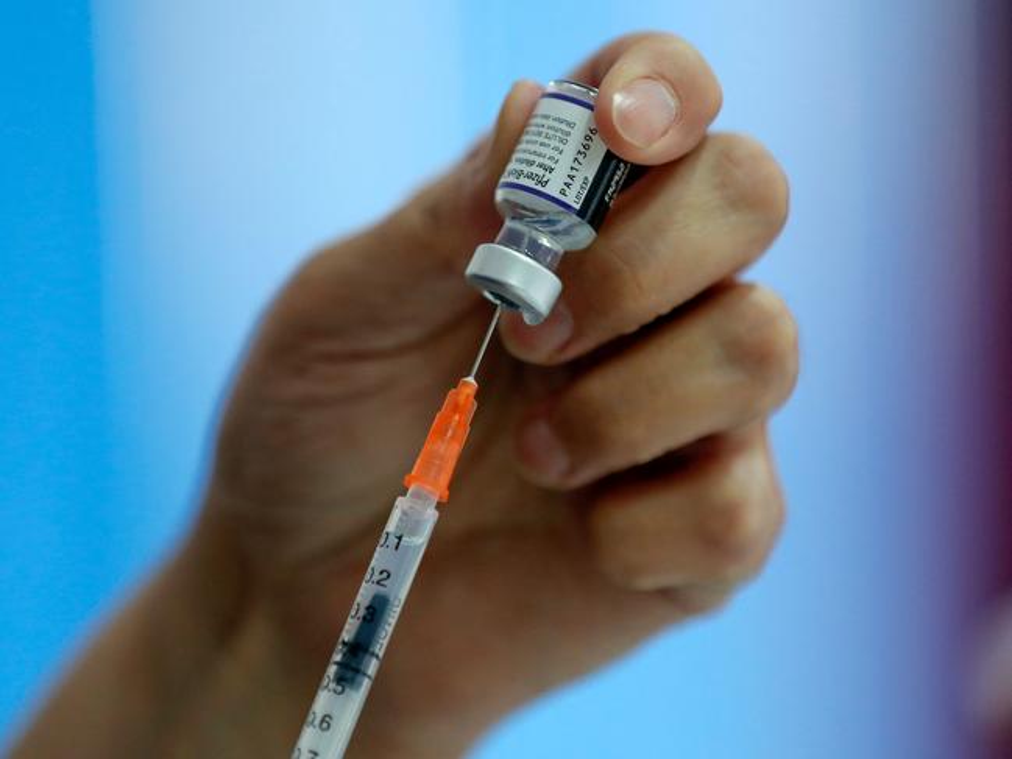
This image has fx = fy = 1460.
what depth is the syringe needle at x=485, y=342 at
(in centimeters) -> 22.1 cm
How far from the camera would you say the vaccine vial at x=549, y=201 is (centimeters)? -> 20.4 cm
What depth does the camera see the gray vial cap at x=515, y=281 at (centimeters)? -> 20.3 cm
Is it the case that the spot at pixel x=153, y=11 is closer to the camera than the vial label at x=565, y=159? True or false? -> false
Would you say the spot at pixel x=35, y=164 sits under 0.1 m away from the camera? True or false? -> false
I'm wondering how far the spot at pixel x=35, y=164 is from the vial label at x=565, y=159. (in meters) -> 0.115 m
